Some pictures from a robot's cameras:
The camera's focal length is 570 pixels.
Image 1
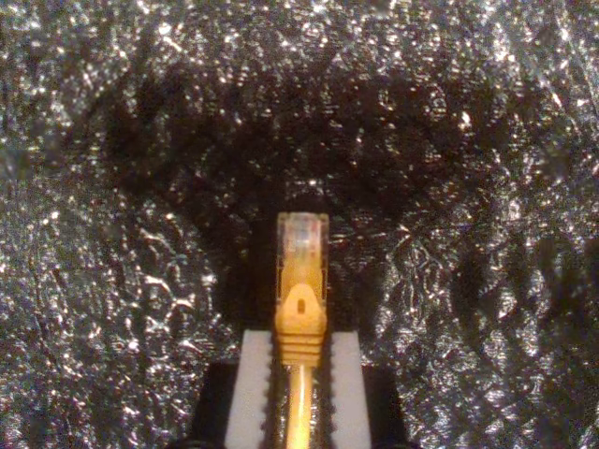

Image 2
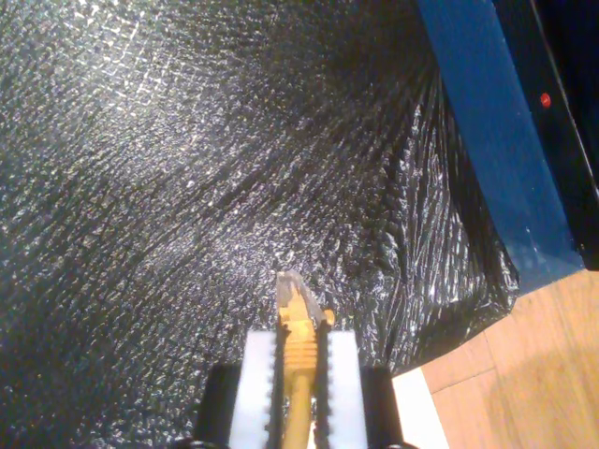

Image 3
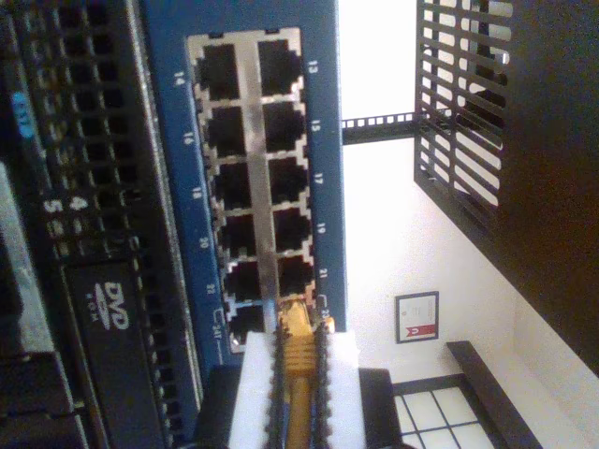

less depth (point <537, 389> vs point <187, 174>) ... point <187, 174>
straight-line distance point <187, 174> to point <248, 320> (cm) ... 4.7
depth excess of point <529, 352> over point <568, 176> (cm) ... 416.1
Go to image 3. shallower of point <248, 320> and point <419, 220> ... point <248, 320>
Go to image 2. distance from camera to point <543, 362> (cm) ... 126.0
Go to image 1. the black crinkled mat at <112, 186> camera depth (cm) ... 13.1
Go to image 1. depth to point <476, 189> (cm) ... 13.9
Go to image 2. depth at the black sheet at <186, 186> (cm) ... 37.2
